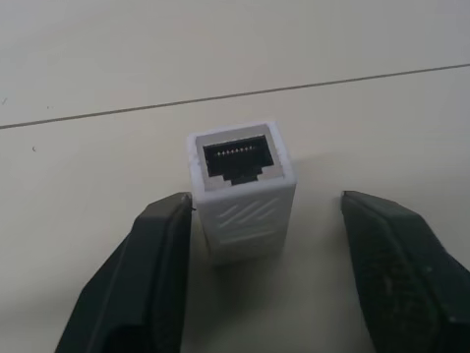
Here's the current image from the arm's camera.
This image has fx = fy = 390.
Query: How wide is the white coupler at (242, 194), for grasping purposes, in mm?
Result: 21
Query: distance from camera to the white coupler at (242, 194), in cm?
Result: 8.1
